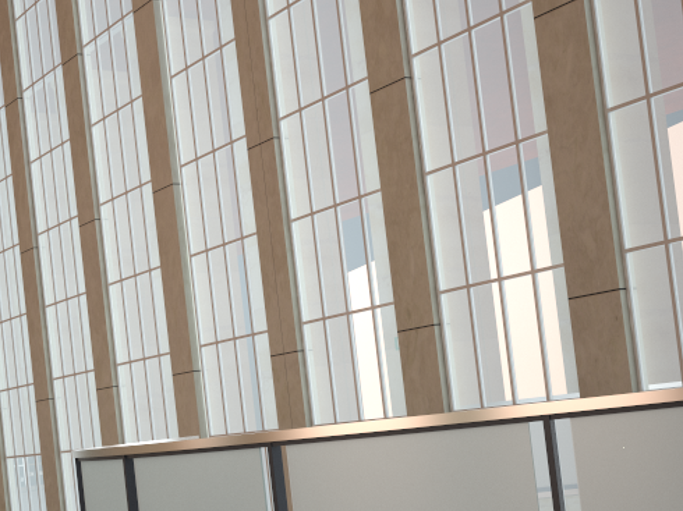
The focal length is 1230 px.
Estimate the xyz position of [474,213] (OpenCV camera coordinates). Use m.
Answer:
(1.77, -0.54, 16.82)

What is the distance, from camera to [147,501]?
11.3m

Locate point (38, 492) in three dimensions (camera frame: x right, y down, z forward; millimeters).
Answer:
(-7196, 5610, 28546)

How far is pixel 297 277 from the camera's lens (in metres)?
20.0

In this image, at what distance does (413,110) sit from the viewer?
58.0 feet

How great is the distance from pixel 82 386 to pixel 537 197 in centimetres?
1382

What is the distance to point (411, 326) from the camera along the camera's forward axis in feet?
57.8

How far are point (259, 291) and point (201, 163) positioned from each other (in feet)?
9.57

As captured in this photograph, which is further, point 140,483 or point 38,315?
point 38,315

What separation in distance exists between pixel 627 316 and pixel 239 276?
8.49 metres

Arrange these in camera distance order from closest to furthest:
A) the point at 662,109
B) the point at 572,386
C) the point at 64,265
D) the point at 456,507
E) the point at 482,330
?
the point at 456,507, the point at 662,109, the point at 572,386, the point at 482,330, the point at 64,265

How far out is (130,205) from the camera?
80.7 feet

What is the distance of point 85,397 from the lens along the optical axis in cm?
2643

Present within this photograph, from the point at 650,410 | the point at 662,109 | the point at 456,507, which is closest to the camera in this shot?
the point at 650,410

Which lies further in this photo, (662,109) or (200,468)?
(662,109)

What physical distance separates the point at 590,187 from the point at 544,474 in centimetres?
370

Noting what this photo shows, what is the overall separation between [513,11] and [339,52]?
3630 mm

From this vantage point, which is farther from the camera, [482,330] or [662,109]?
[482,330]

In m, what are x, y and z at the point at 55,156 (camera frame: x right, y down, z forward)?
(-6.36, -2.19, 27.34)

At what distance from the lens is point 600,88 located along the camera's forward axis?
15.1m

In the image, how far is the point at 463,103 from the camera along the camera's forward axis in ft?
55.7

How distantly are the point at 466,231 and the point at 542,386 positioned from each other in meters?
2.44

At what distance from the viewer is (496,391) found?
1651 centimetres
